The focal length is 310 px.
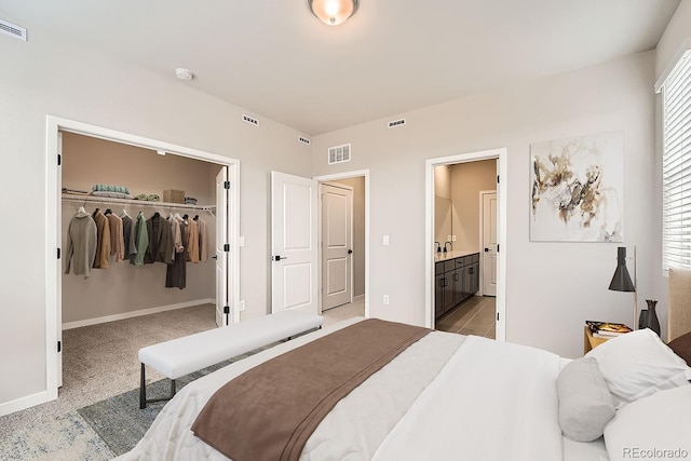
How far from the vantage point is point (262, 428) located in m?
1.11

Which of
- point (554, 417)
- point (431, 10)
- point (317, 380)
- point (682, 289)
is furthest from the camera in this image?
point (431, 10)

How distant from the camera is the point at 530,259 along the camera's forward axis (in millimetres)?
3049

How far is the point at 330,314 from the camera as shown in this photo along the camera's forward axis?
472 cm

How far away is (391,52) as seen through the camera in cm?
257

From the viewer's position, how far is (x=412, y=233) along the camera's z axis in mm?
3783

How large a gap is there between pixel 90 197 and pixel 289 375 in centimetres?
419

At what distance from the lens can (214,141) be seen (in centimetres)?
344

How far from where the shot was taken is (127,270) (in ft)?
15.1

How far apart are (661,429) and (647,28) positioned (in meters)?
2.80

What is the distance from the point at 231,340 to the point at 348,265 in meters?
3.36

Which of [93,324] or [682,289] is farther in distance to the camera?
[93,324]

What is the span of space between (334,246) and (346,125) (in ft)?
6.30

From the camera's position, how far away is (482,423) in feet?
3.46

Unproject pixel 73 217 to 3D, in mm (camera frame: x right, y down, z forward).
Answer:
(-3299, -157, 3805)

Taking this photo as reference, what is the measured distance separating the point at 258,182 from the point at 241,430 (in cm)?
317

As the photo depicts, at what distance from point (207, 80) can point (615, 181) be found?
3816 millimetres

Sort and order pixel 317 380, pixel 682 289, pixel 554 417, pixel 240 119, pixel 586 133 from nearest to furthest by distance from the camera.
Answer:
pixel 554 417 → pixel 317 380 → pixel 682 289 → pixel 586 133 → pixel 240 119

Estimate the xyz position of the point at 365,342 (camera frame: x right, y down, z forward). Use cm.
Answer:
(12, 66, 184)

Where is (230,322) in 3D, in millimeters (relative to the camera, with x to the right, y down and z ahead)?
(-1324, 1057, 3607)

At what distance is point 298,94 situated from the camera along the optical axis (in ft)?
11.0

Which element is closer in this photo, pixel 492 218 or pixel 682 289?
pixel 682 289

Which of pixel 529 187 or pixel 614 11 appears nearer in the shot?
pixel 614 11
